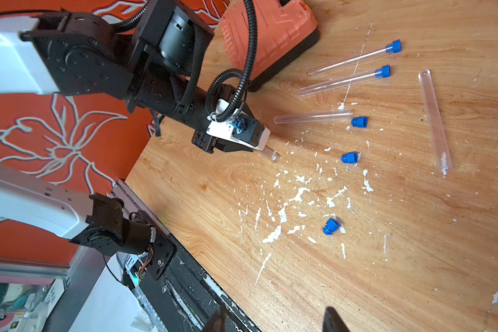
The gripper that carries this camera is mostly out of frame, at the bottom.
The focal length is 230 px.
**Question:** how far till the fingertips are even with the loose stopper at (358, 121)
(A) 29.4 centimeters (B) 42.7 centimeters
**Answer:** A

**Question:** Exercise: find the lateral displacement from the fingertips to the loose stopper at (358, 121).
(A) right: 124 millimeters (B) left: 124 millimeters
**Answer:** A

